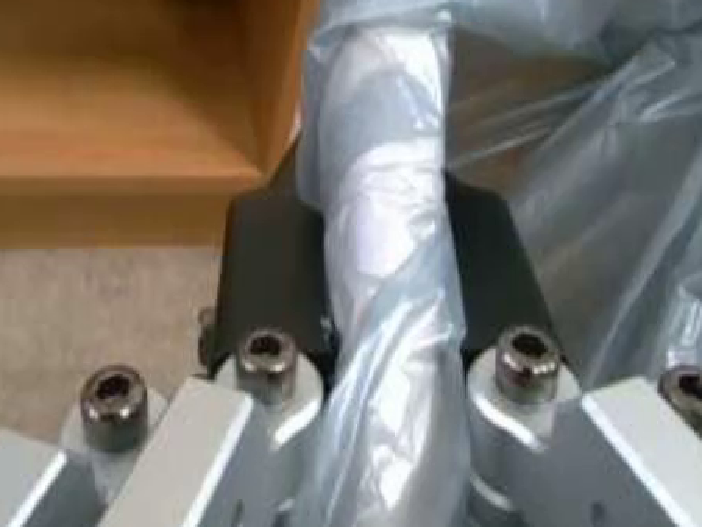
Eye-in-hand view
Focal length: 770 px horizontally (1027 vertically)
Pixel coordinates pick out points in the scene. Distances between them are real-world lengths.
1. If I drew a straight line from point (529, 298) to point (97, 331), how long would it be? Tell me briefly.
approx 42.2 cm
2. how far away is point (529, 298) from the camera in this shot
Answer in a sentence.
I'd say 11.0 cm.
3. how far away is point (131, 348) from point (56, 164)
Tell me briefly.
Estimated: 10.1 cm.
4. Point (549, 197) vs point (161, 72): is the first one nearer the camera? (Y/N)
Y
5. Order point (230, 83) and point (56, 164) by distance to the camera: which is closest? Answer in a sentence.
I'd say point (56, 164).
